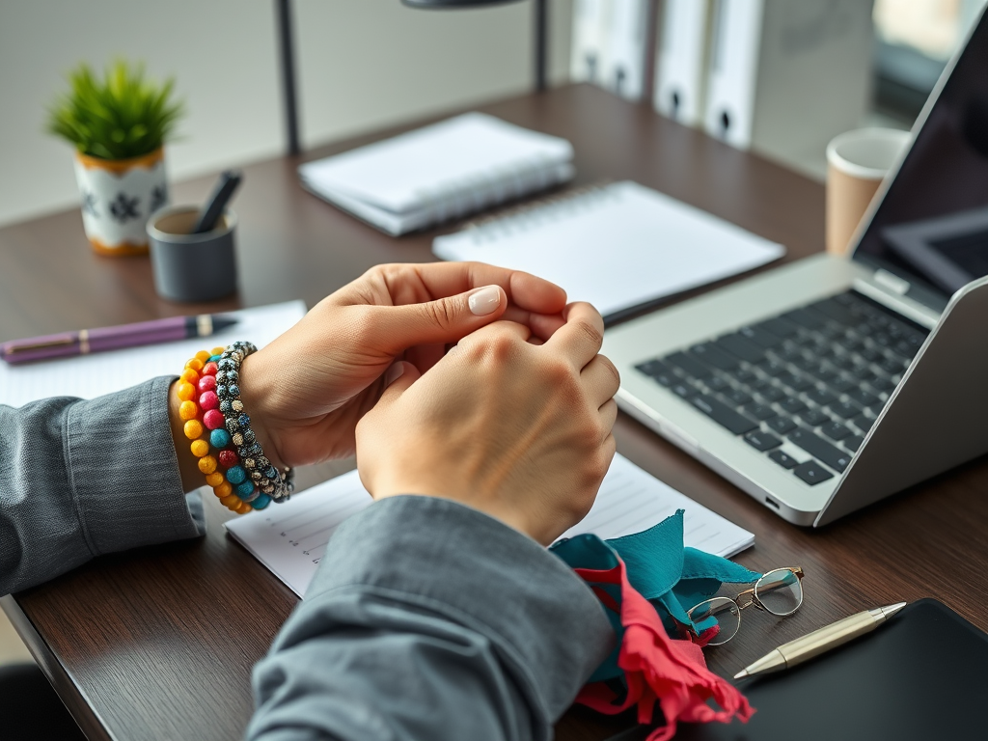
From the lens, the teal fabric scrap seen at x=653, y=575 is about 665 mm away.
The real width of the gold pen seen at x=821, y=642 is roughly 9 mm.
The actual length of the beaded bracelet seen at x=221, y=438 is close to 75 mm.
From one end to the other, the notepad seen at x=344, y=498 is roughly 238 mm.
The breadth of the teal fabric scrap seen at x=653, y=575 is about 88 mm.
